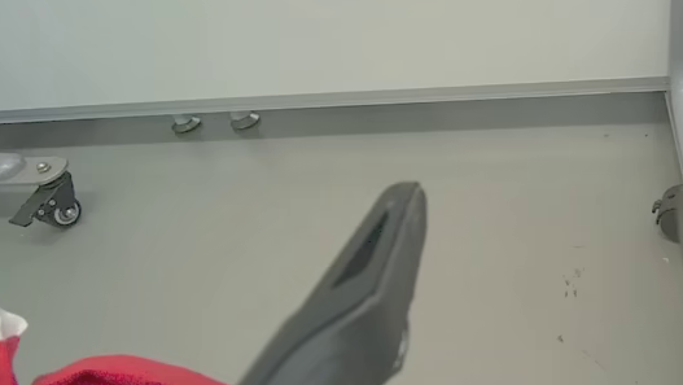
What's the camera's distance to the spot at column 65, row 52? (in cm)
~88.8 cm.
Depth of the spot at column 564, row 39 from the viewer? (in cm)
~67.0 cm.
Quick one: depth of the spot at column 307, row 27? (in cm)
~76.2 cm.
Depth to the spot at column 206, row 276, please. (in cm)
~75.6 cm.
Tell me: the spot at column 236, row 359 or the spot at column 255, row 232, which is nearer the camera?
The spot at column 236, row 359.
